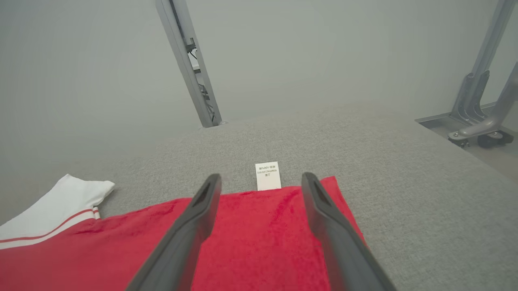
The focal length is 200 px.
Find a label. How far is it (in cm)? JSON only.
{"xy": [268, 175], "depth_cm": 20.6}
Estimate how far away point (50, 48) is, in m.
0.49
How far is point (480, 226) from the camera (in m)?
0.15
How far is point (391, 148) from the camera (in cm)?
24.3
